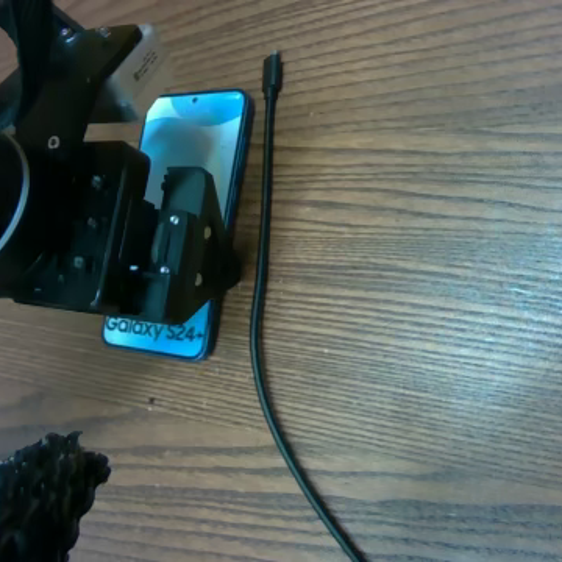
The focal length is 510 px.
* **L/R offset from the gripper to the phone at <197, 124> (centimetres; positive means right):** -8.6
* **the phone at <197, 124> along-axis distance ahead of gripper (centimetres):** 23.7
* **Vertical fingertip aim correction toward the phone at <197, 124> (wrist cam):** up
